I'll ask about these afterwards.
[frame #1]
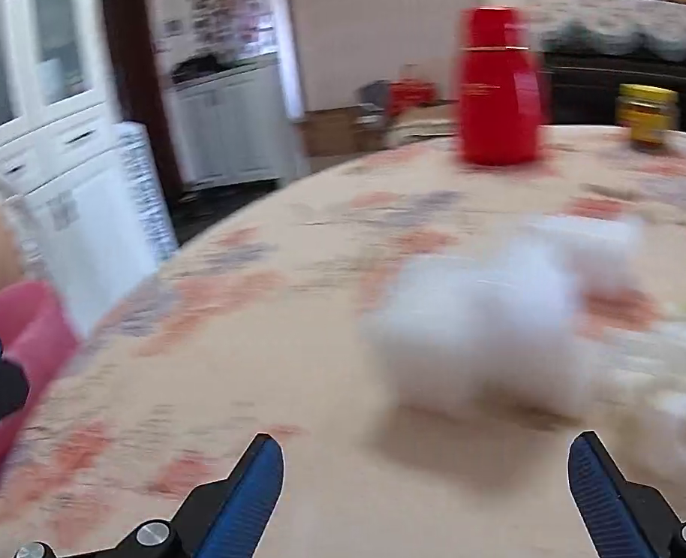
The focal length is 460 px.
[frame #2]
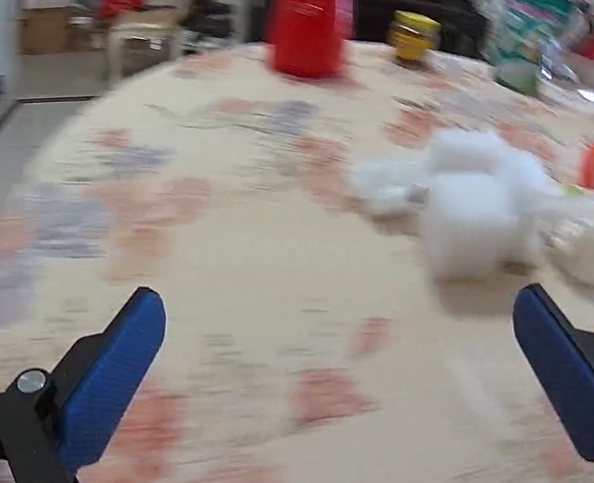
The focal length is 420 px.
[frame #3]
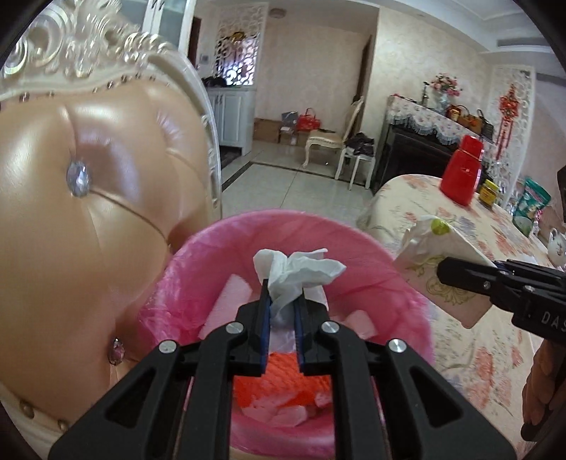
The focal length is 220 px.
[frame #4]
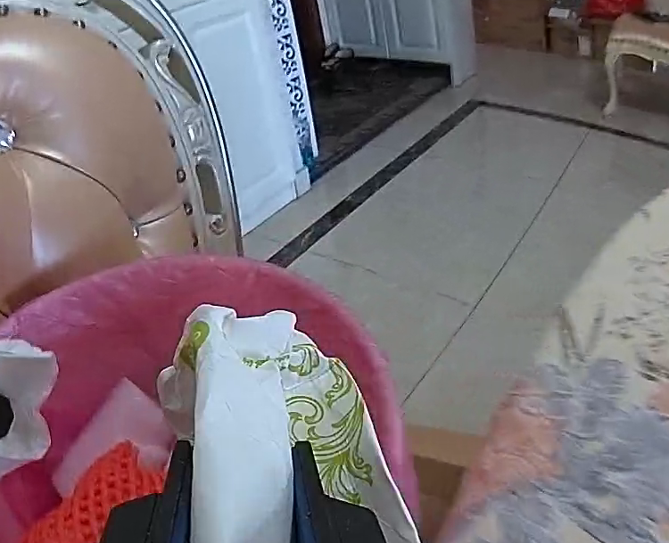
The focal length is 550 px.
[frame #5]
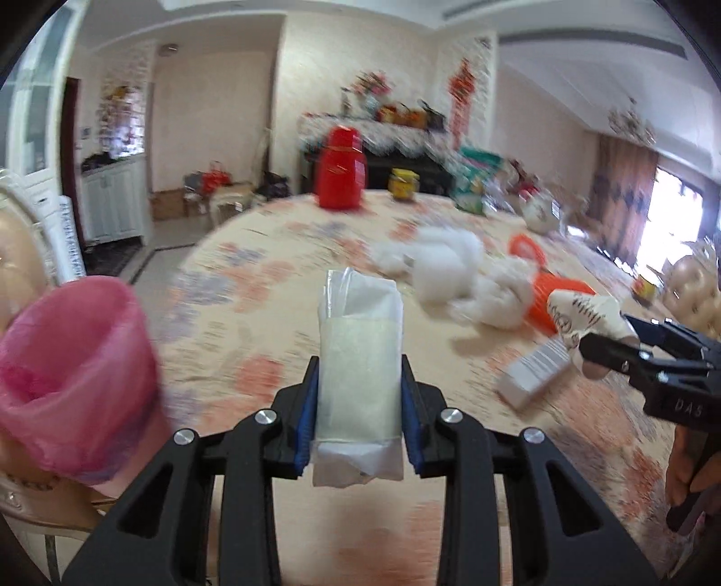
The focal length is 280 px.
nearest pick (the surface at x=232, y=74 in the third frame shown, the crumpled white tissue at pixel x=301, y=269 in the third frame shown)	the crumpled white tissue at pixel x=301, y=269 in the third frame shown
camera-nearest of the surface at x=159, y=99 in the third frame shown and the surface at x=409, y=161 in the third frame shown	the surface at x=159, y=99 in the third frame shown
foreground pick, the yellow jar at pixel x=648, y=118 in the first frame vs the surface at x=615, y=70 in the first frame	the yellow jar at pixel x=648, y=118 in the first frame
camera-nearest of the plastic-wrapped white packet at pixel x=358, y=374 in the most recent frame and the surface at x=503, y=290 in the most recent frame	the plastic-wrapped white packet at pixel x=358, y=374 in the most recent frame
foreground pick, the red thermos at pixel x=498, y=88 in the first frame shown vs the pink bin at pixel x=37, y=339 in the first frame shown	the pink bin
